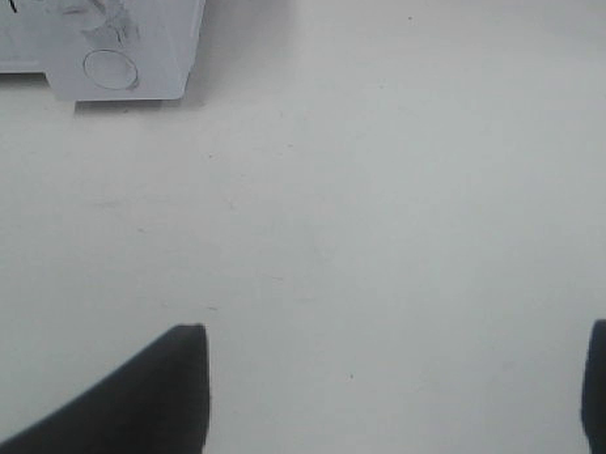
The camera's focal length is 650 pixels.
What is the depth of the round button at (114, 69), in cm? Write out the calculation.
True size ≈ 3.6 cm
Edges: (84, 69), (136, 69)
Size in pixels = 136 - 84 = 52 px
Distance = focal length · true size / size in pixels = 650 · 3.6 / 52 = 45.0 cm
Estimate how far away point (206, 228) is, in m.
0.443
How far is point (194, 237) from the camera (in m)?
0.437
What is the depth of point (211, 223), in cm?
44.6
